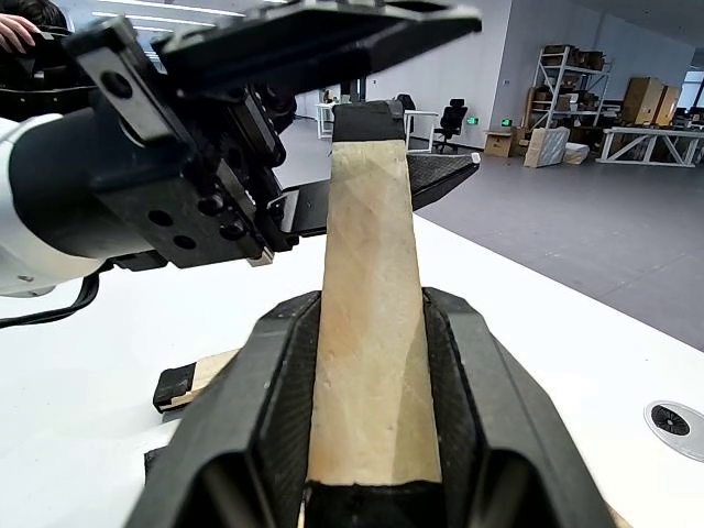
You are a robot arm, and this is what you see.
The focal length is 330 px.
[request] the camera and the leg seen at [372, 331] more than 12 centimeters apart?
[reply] Nope
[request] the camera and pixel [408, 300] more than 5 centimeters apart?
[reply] Yep
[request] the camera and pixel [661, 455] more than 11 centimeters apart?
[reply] Yep
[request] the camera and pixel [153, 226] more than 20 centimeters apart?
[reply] Nope
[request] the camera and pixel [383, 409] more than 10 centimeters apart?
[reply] Nope
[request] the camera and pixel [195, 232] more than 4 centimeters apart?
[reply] Yep
